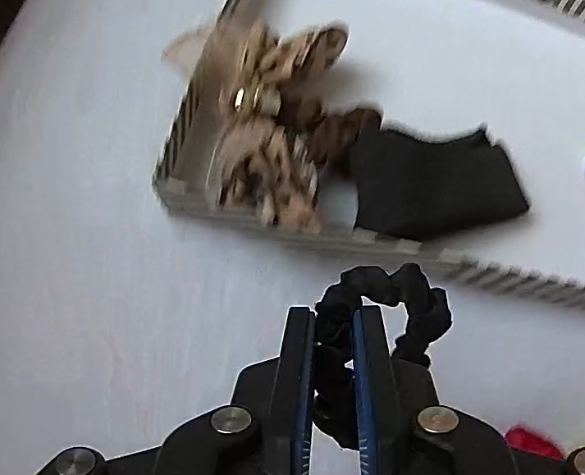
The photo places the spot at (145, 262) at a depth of 242 mm.
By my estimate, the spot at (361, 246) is 230 mm from the camera.
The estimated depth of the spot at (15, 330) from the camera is 221 mm.
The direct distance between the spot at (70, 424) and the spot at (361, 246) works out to 161 mm.
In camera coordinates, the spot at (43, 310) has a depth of 227 mm.
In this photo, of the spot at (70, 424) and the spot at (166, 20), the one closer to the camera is the spot at (70, 424).
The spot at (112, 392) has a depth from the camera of 217 mm.
